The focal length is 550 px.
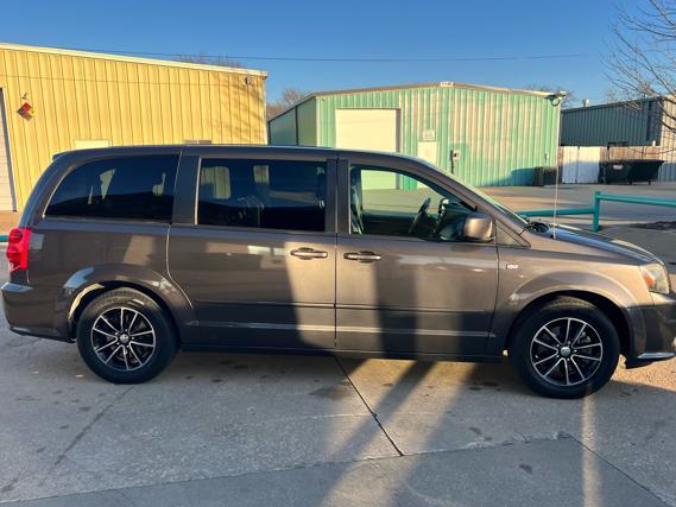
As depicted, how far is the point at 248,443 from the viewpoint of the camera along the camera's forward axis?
11.0 ft

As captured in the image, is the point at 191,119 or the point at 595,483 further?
the point at 191,119

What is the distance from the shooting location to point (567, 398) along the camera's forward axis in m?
4.00

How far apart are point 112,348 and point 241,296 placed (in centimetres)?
112

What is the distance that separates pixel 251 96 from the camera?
19716 mm

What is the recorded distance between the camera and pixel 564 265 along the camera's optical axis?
3874 mm

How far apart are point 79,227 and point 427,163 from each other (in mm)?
2715

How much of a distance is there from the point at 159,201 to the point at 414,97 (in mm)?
24325

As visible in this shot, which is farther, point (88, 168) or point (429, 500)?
point (88, 168)

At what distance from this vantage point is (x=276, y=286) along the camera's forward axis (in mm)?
4051

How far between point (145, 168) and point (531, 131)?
28.2m

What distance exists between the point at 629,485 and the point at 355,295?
2.04m

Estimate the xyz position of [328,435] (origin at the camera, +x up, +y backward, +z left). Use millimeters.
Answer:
(-1157, -3457, 60)

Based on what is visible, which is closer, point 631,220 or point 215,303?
point 215,303

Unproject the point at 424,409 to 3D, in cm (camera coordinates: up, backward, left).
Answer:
(-110, -384, -61)

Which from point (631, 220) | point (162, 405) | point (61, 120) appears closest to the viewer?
point (162, 405)

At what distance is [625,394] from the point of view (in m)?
4.11

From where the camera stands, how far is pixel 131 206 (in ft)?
13.8

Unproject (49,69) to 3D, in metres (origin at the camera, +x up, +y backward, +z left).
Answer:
(5.82, -17.41, 9.13)

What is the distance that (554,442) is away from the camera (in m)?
3.39

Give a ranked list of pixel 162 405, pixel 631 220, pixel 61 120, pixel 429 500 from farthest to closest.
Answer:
pixel 61 120
pixel 631 220
pixel 162 405
pixel 429 500

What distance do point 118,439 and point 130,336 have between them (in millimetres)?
998

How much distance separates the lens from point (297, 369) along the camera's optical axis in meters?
4.58
